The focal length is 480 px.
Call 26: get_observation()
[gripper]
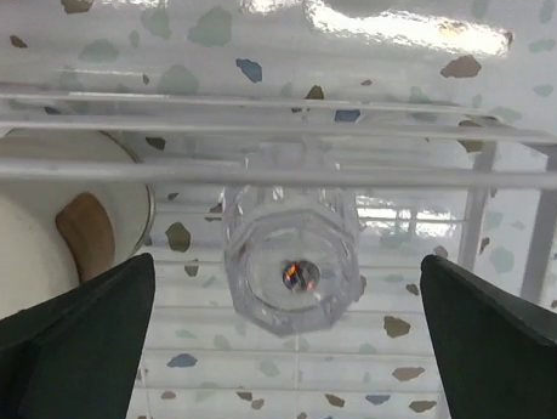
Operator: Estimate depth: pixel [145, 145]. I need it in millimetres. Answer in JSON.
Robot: {"estimate_mm": 264}
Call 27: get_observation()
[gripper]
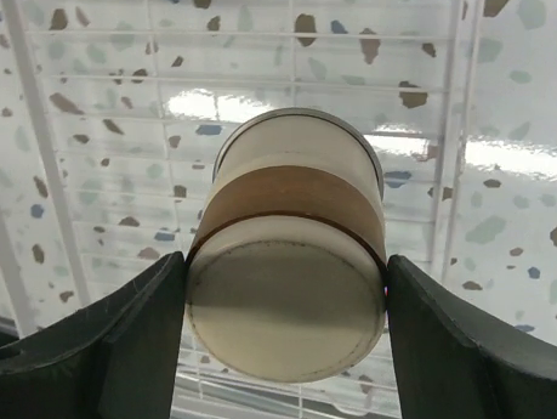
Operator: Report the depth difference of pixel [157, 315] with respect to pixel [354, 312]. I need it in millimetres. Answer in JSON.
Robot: {"estimate_mm": -28}
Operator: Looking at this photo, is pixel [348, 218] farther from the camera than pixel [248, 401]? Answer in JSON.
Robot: {"estimate": false}
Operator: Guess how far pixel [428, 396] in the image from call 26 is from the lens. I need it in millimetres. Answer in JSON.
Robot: {"estimate_mm": 325}
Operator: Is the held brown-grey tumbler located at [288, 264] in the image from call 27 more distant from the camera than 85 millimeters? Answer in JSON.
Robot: {"estimate": true}
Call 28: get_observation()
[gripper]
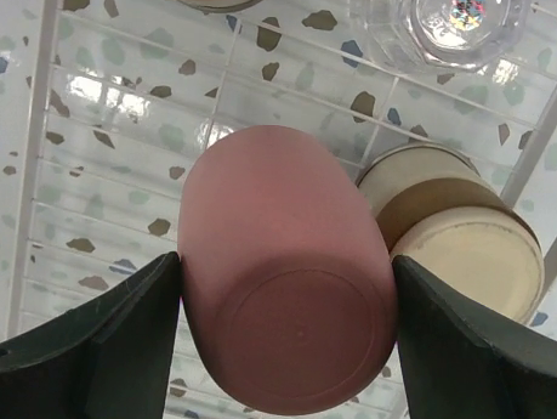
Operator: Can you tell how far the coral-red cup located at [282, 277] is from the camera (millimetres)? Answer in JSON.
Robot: {"estimate_mm": 113}
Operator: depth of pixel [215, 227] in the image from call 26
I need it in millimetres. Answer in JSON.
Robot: {"estimate_mm": 282}
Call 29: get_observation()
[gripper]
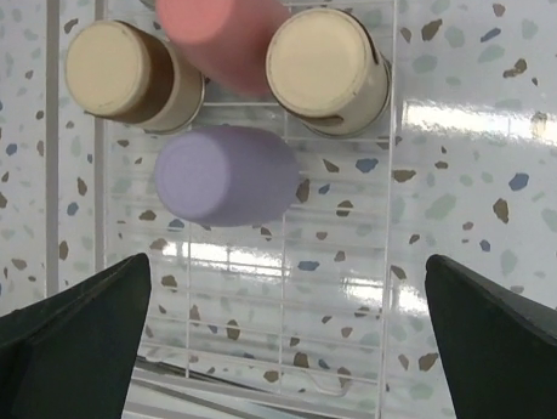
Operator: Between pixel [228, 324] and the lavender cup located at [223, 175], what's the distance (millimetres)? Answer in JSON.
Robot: {"estimate_mm": 214}
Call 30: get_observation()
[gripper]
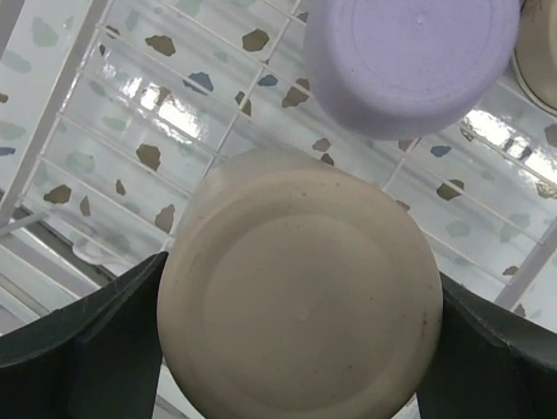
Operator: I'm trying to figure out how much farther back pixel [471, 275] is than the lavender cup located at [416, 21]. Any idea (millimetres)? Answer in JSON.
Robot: {"estimate_mm": 165}
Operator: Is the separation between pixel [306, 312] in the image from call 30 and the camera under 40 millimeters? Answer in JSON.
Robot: {"estimate": false}
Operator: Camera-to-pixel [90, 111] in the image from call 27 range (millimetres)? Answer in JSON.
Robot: {"estimate_mm": 360}
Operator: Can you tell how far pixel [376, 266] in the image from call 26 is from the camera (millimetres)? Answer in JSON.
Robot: {"estimate_mm": 290}
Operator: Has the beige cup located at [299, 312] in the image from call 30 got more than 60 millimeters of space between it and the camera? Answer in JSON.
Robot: {"estimate": true}
